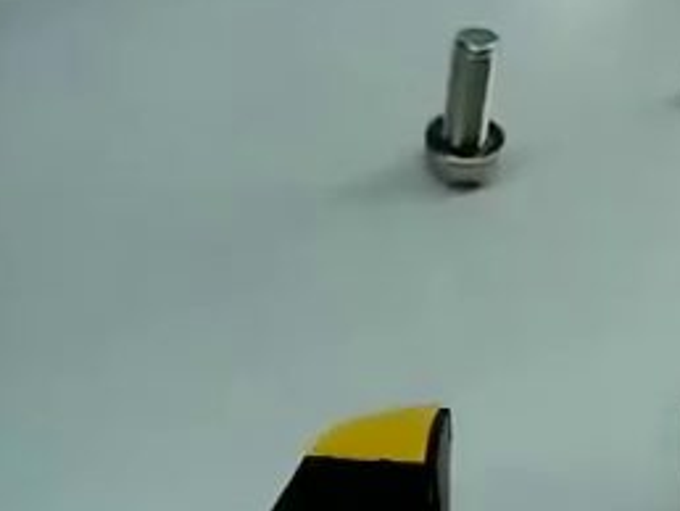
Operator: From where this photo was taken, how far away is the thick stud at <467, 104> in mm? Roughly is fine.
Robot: ~220 millimeters
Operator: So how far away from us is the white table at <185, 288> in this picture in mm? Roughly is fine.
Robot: ~223 millimeters
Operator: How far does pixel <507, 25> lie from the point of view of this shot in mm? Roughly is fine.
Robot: ~339 millimeters
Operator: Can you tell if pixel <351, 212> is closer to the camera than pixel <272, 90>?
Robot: Yes
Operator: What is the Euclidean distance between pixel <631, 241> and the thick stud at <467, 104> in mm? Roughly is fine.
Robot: ~94 millimeters
